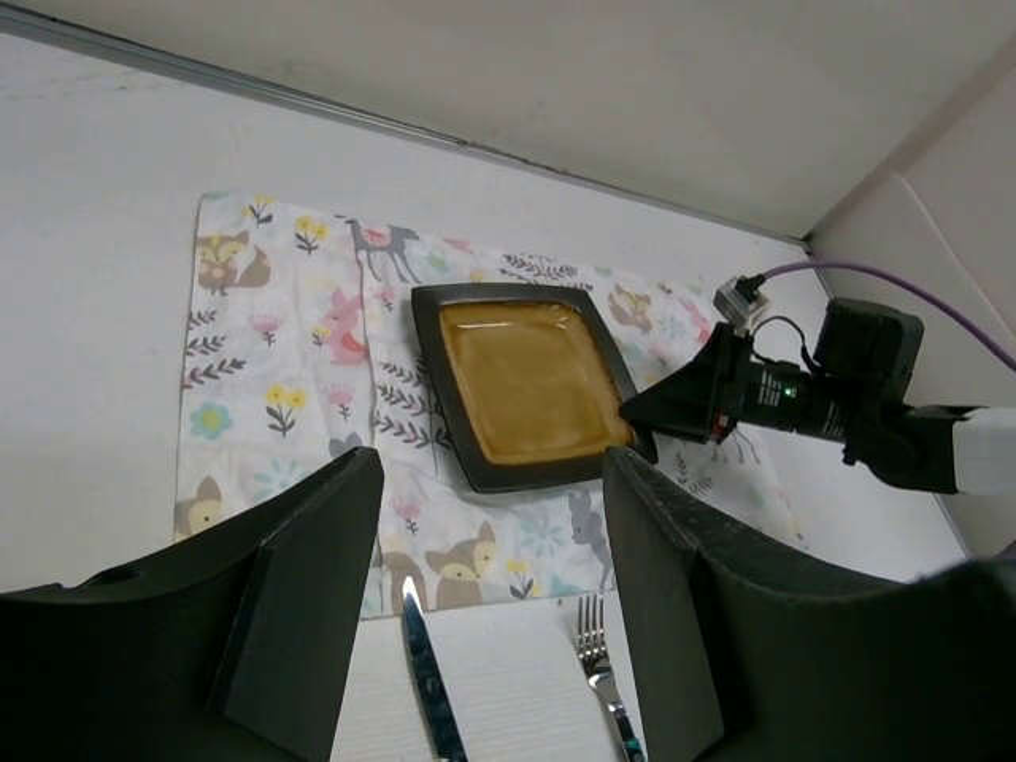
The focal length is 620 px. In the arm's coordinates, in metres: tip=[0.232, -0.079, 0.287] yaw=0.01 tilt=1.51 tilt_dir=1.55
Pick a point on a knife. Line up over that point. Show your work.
Knife: at (427, 675)
Where the gripper would land: (300, 669)
Gap right in the picture ≈ 0.077 m
Gap up in the picture ≈ 0.002 m
Picture right, in the arm's axes = (cos(yaw), sin(yaw)) = (cos(0.01), sin(0.01)) = (1.000, 0.010)
Picture up, in the arm's axes = (-sin(yaw), cos(yaw)) = (-0.010, 1.000)
Move = gap right × picture right + gap up × picture up = 0.077 × (1.000, 0.010) + 0.002 × (-0.010, 1.000) = (0.077, 0.003) m
Goal = tip + move = (0.232, -0.079) + (0.077, 0.003) = (0.309, -0.076) m
Distance to move = √(0.077² + 0.003²) = 0.077 m
Lined up to begin with (within 0.02 m)? 0.077 ≥ 0.02, so no
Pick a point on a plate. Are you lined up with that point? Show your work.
Plate: at (526, 381)
Where the gripper would land: (300, 669)
Gap right in the picture ≈ 0.148 m
Gap up in the picture ≈ 0.247 m
Picture right, in the arm's axes = (cos(yaw), sin(yaw)) = (cos(0.01), sin(0.01)) = (1.000, 0.010)
Picture up, in the arm's axes = (-sin(yaw), cos(yaw)) = (-0.010, 1.000)
Move = gap right × picture right + gap up × picture up = 0.148 × (1.000, 0.010) + 0.247 × (-0.010, 1.000) = (0.146, 0.248) m
Goal = tip + move = (0.232, -0.079) + (0.146, 0.248) = (0.378, 0.169) m
Distance to move = √(0.146² + 0.248²) = 0.288 m
Lined up (within 0.02 m)? 0.288 ≥ 0.02, so no
